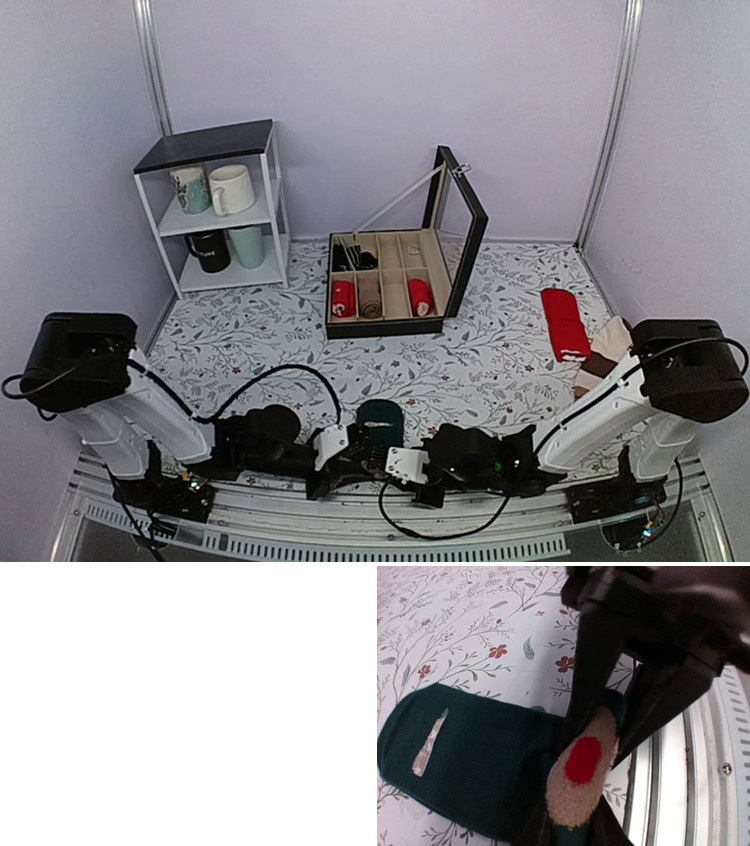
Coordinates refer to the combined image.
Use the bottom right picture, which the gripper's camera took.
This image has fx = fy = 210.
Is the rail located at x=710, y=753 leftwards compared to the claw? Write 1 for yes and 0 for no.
0
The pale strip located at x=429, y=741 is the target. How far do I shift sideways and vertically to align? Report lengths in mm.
99 mm left, 6 mm up
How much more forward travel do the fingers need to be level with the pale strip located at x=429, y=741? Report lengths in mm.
about 32 mm
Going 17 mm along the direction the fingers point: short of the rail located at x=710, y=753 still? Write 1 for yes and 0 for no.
1
